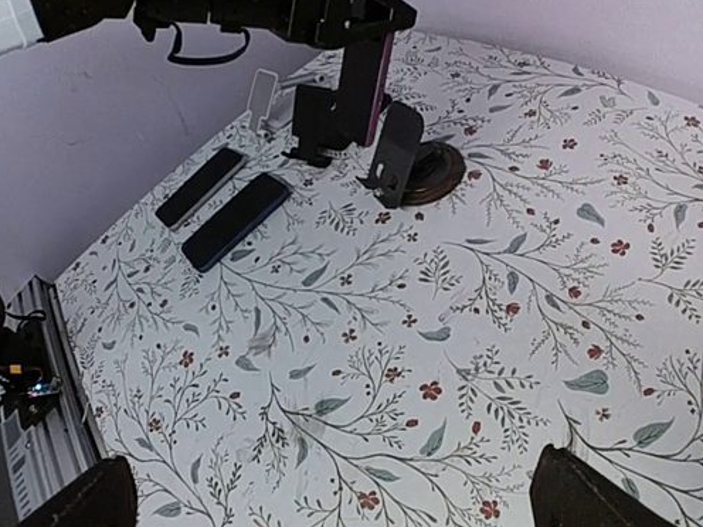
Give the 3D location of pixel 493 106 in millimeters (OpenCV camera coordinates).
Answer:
(171, -184, 537)

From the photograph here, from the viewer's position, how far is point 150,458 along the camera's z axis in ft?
1.348

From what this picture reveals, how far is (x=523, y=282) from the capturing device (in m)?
0.389

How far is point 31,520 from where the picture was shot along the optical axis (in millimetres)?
63

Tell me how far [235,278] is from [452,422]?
28.9 centimetres

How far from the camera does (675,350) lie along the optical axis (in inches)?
11.85

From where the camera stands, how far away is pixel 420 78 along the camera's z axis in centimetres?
63.2

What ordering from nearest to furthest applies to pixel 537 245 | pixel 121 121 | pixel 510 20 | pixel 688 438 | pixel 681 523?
pixel 681 523
pixel 688 438
pixel 537 245
pixel 510 20
pixel 121 121

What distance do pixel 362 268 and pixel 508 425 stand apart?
0.207 m

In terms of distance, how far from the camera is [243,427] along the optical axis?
0.401m

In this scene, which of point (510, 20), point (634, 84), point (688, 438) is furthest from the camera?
point (510, 20)

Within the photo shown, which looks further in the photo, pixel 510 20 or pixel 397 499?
pixel 510 20

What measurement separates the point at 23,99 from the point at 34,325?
0.342m

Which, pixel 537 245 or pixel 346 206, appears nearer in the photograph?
pixel 537 245

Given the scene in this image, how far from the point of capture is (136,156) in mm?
747

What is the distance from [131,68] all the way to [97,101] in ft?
0.249

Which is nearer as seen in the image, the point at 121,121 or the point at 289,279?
the point at 289,279

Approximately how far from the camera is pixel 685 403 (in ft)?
0.907

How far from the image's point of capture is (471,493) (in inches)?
11.91

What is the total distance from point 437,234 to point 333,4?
235mm

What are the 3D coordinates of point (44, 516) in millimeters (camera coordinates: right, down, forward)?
(-53, 45, 65)

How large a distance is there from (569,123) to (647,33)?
0.148m

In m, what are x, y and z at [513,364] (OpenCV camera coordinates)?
(0.124, 0.078, 0.350)
